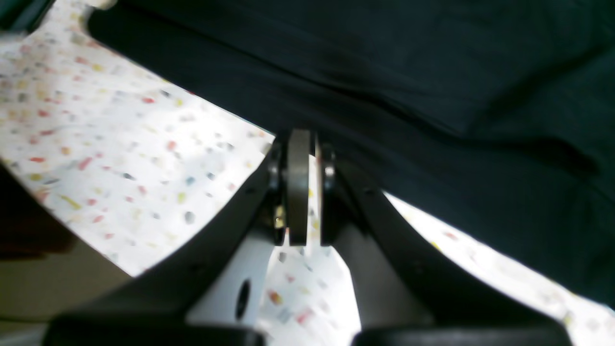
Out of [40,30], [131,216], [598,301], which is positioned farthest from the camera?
[40,30]

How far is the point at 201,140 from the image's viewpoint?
0.287 metres

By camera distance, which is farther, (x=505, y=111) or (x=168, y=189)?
(x=168, y=189)

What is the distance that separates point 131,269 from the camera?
0.278 m

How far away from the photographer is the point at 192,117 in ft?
0.959

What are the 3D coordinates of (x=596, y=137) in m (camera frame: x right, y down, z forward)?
(0.248, -0.031, 0.223)

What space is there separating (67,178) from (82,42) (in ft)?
0.587

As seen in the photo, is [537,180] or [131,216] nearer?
[537,180]

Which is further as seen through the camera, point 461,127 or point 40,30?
point 40,30

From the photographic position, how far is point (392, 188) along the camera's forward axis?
24.8 centimetres

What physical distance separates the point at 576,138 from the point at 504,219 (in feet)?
0.300

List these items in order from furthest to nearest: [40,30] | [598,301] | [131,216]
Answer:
[40,30]
[131,216]
[598,301]

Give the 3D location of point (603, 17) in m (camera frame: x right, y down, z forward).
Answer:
(0.271, -0.143, 0.234)

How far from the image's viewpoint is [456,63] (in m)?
0.251

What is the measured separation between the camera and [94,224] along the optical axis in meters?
0.292

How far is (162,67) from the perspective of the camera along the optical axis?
1.005 feet

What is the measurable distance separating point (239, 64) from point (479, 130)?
249 mm

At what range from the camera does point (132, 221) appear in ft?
0.940

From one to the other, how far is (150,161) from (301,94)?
0.184 m

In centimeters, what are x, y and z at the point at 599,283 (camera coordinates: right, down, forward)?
(24.3, 9.2, 21.4)

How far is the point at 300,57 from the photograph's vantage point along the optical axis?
27.8 cm

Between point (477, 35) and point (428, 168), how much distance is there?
0.137 meters
